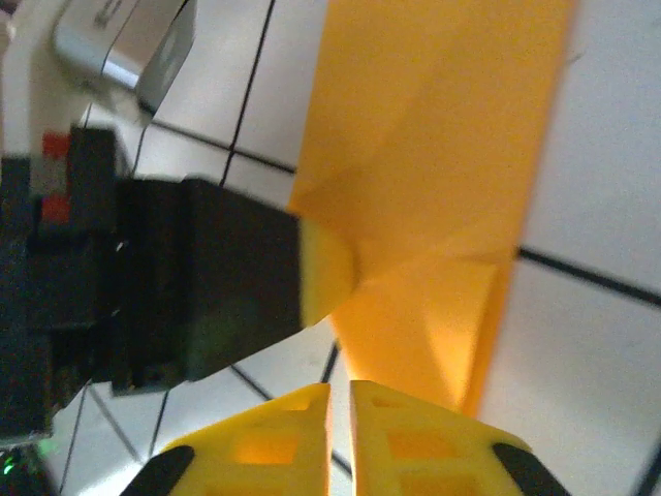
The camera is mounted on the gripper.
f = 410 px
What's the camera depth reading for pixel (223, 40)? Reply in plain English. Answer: Roughly 22.2cm from the viewpoint.
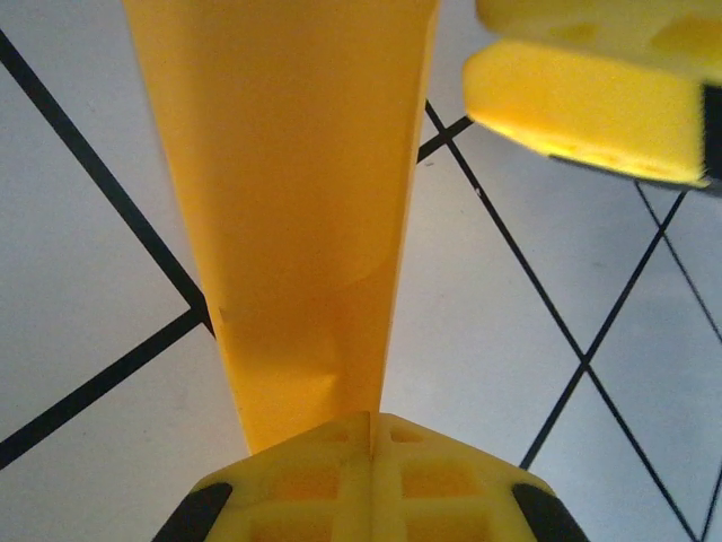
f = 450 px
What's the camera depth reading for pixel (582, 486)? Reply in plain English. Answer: Roughly 15.7cm from the viewpoint.
